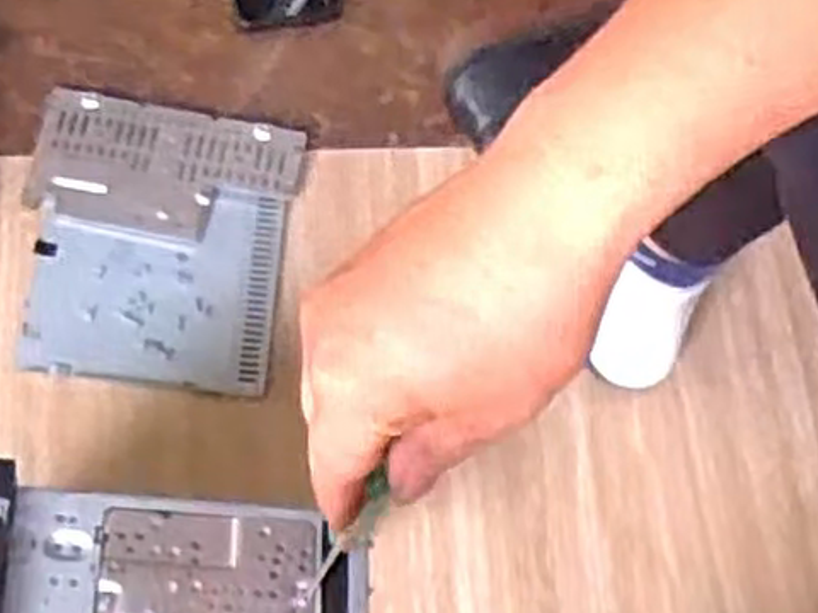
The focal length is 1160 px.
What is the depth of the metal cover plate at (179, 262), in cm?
75.5
